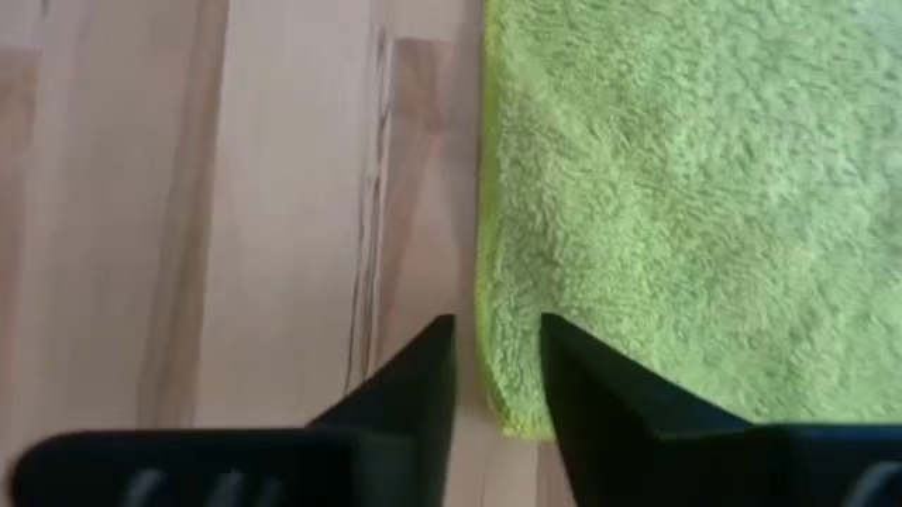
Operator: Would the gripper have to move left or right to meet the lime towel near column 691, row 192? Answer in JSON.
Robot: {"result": "right"}
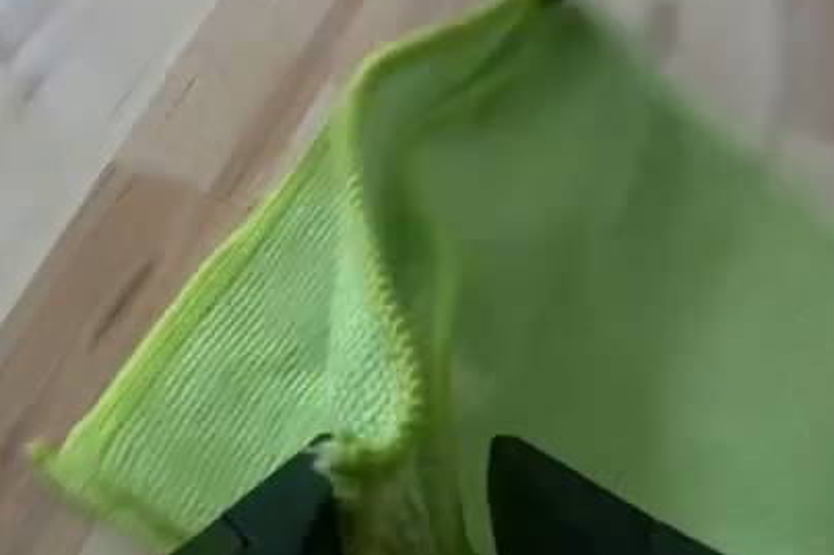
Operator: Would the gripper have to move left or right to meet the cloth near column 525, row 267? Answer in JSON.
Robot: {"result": "right"}
